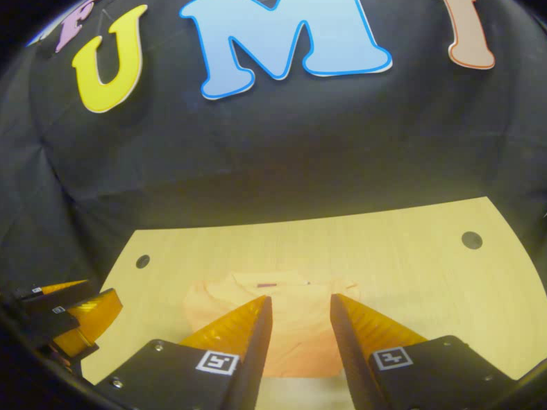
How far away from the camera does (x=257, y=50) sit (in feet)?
1.015

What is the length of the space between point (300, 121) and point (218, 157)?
0.651 feet

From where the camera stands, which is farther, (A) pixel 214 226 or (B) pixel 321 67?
(A) pixel 214 226

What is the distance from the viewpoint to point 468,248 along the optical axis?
34.3 centimetres

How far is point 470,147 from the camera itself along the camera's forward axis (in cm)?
35.1

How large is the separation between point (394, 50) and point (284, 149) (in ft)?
1.043

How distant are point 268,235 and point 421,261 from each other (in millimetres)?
365

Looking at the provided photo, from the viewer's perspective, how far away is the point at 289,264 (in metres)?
0.466

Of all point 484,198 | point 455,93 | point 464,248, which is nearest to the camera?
point 455,93

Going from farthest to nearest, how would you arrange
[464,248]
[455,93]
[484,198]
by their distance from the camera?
[484,198]
[464,248]
[455,93]

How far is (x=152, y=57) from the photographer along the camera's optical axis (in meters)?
0.324

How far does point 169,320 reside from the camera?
0.384m

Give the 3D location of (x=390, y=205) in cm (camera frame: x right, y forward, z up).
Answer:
(29.2, 50.2, -0.1)

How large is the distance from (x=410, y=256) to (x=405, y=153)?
0.821 feet

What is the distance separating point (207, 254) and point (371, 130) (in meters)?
0.500

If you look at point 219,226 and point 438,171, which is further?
point 219,226

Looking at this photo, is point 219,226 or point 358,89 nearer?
point 358,89

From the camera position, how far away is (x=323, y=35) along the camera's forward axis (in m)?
0.270

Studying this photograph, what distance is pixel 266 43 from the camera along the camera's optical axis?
29.7cm

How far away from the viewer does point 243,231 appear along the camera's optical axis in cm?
58.4

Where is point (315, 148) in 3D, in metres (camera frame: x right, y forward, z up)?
(0.083, 0.428, 0.128)

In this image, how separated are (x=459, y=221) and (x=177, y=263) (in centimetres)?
73.6

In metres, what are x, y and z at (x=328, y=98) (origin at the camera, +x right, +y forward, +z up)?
(0.096, 0.354, 0.221)
